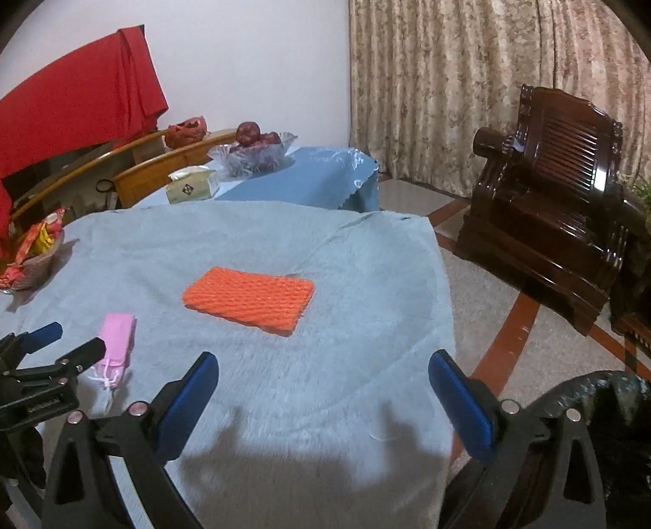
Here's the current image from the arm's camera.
Of point column 448, row 311 and point column 311, row 124, the more distant from the viewpoint is point column 311, row 124.
Measured from the camera, point column 432, row 236 is 34.7 cm away.
Of point column 377, row 221 and point column 309, row 273, the shallower in depth is point column 309, row 273.
The camera is separated from point column 395, row 334 by 21.1 cm.
From where the picture was taken, point column 351, row 136 is about 234.8 cm away.
